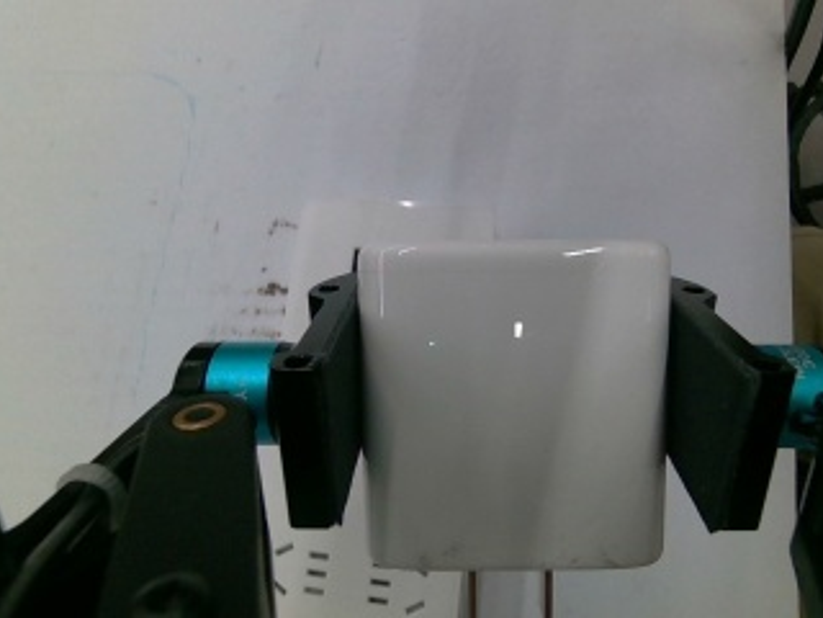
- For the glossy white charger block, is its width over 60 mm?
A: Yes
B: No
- B
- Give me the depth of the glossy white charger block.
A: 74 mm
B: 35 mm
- A
